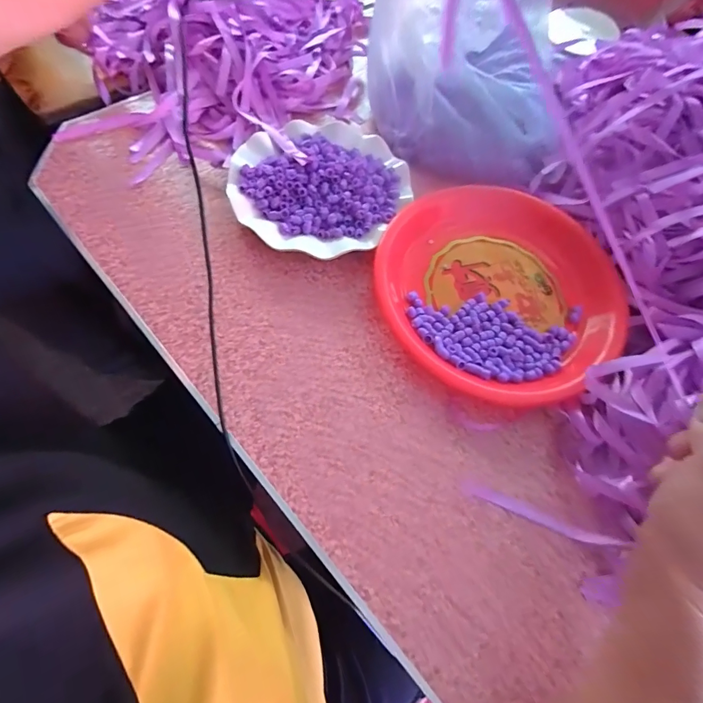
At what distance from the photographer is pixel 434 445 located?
325mm

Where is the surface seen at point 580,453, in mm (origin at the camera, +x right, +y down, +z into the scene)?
(187, 84, 330)

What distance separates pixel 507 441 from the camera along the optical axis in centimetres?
33.1

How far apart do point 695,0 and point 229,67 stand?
68.3 centimetres

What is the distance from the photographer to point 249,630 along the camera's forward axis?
238mm

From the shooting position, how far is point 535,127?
1.464 ft

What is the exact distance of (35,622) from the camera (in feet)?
0.55

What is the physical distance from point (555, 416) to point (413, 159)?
12.40 inches

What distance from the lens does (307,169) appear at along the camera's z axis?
41.0 cm

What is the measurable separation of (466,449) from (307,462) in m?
0.13

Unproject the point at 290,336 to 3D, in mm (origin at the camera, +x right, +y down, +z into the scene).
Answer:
(-55, -13, 359)

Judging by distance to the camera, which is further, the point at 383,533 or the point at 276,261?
the point at 276,261

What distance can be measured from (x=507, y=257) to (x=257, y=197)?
25.7 centimetres

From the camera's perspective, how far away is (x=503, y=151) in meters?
0.45

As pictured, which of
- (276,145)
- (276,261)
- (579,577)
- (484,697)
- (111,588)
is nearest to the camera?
(111,588)

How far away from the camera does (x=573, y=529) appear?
0.30 m

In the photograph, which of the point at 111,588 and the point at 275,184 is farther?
the point at 275,184

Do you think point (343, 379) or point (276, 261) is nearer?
point (343, 379)

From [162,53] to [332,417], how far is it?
485 mm

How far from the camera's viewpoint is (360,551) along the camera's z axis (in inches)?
11.32

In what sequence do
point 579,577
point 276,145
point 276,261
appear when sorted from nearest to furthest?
point 579,577 < point 276,261 < point 276,145

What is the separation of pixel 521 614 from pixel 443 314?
0.24m

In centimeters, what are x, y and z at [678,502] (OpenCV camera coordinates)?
(18.9, 8.7, 23.3)
